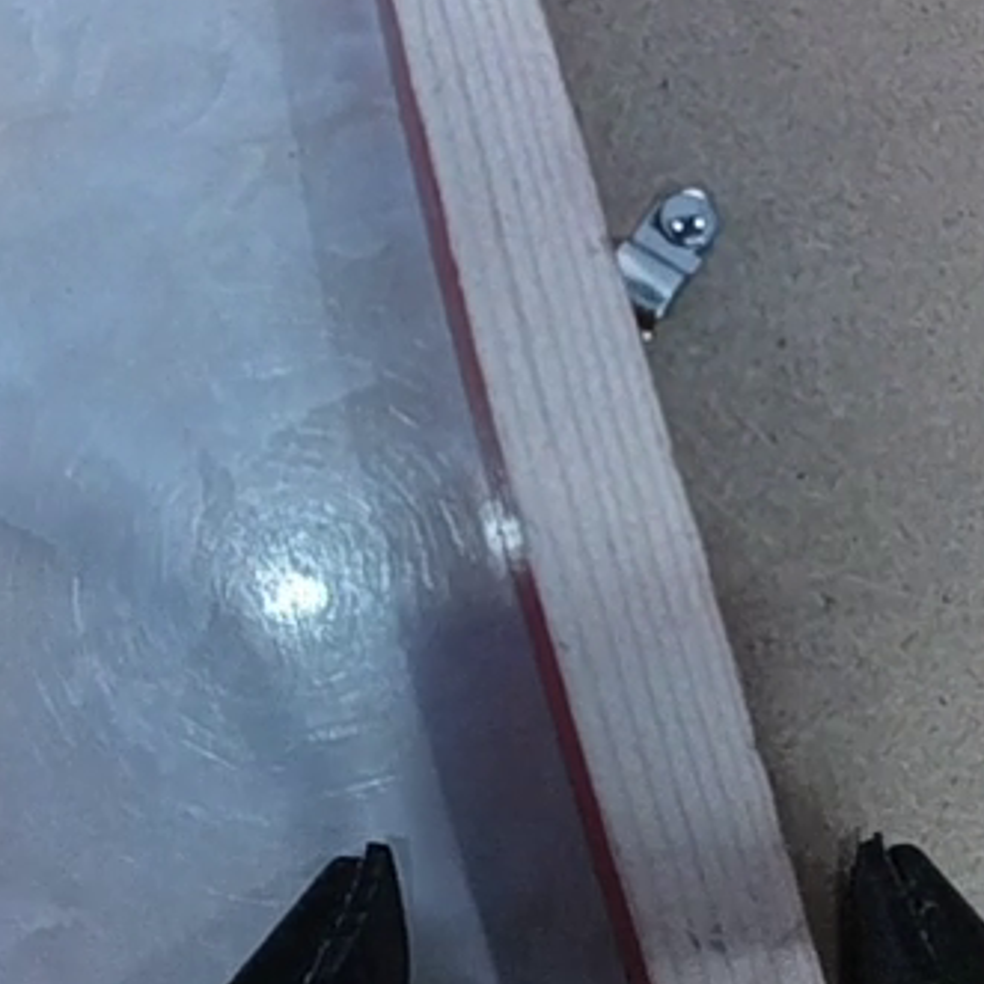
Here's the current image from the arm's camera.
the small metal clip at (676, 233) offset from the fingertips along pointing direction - 0.05m
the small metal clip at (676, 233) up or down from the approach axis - up
